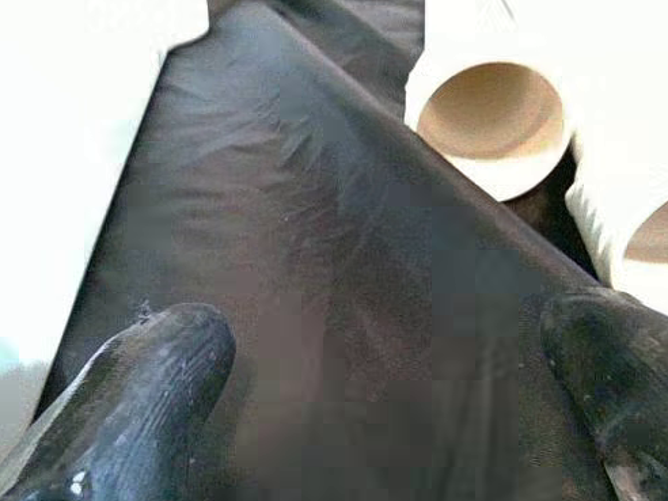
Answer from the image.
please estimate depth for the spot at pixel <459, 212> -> 14.4 centimeters.
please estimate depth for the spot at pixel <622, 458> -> 7.7 centimeters.
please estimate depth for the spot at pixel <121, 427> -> 6.5 centimeters.
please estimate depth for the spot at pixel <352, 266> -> 14.6 centimeters.
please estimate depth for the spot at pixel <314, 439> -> 10.9 centimeters.
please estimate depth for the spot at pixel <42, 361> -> 11.9 centimeters.
